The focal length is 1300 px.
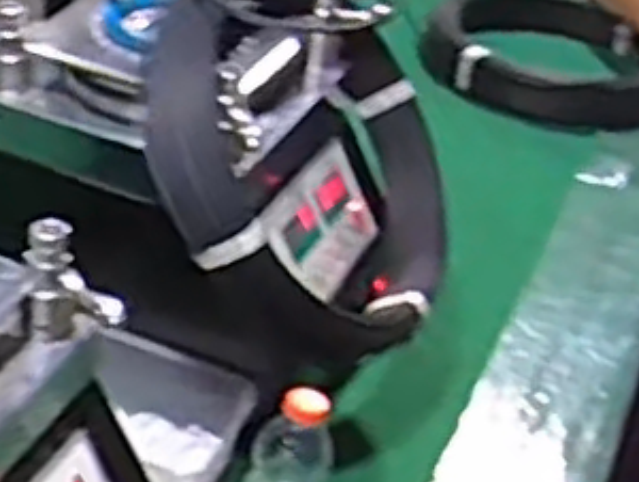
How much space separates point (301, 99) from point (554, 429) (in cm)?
36.5

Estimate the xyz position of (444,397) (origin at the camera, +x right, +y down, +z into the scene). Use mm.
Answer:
(100, 127, 1075)

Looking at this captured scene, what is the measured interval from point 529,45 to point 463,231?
0.622 metres

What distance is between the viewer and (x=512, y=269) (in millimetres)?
1266

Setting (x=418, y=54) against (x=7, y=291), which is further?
(x=418, y=54)

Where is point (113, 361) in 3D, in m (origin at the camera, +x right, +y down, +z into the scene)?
(-0.154, 0.090, 0.967)

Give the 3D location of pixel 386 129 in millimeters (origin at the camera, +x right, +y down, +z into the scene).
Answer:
(53, -90, 1072)

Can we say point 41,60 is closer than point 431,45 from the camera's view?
Yes

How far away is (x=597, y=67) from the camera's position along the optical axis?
5.896 ft

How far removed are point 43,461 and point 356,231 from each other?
42.2 centimetres

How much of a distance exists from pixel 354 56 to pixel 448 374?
271mm

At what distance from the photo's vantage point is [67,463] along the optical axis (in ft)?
2.340

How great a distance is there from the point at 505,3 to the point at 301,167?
85.0cm

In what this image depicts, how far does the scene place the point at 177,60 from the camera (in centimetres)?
87.0

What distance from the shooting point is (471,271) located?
125.4 centimetres

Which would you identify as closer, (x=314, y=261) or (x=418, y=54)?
(x=314, y=261)

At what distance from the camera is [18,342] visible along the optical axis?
682mm

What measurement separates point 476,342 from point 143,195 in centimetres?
37.0

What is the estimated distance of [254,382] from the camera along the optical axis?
93.8 centimetres

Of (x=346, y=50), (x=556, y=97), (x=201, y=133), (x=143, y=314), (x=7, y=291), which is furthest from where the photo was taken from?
(x=556, y=97)

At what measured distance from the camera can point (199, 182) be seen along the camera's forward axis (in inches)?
33.44

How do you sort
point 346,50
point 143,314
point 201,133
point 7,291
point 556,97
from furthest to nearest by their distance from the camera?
point 556,97
point 346,50
point 143,314
point 201,133
point 7,291

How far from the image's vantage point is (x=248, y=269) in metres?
0.875
